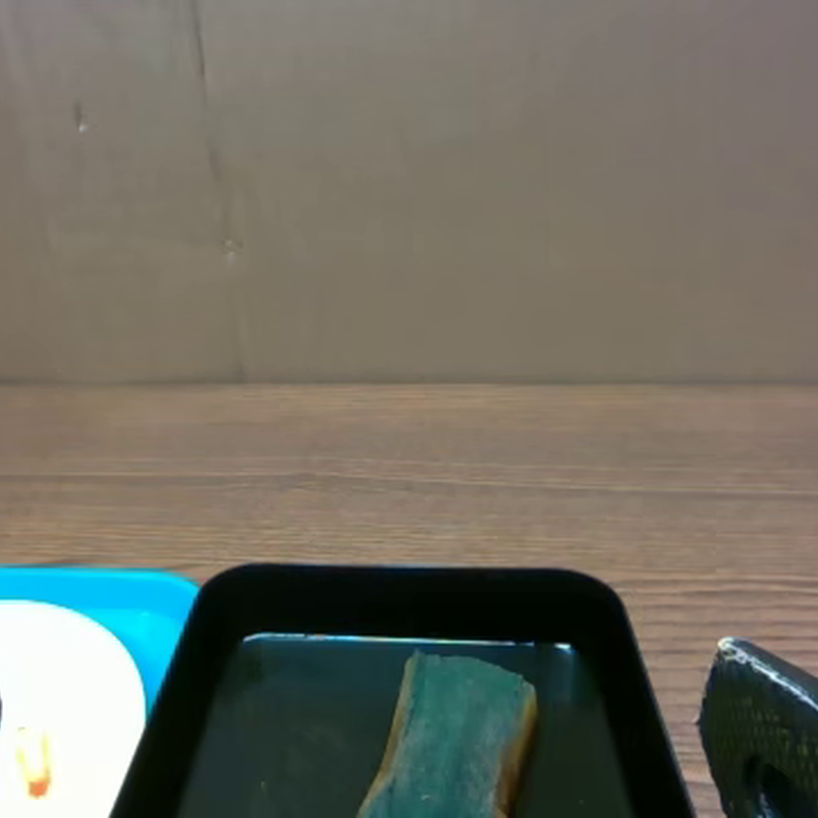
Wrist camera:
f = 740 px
fingertip-to-sponge distance (centimetres) = 21
